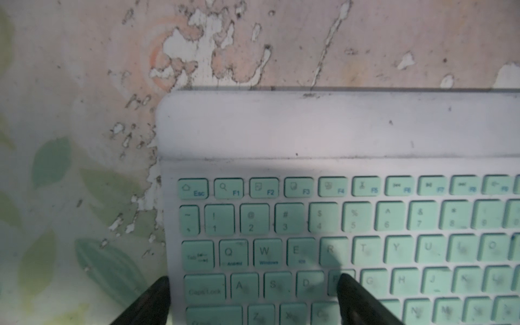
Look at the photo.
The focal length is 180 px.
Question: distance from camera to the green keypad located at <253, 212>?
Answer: 8.5 cm or so.

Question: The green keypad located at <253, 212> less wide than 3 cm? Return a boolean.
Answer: True

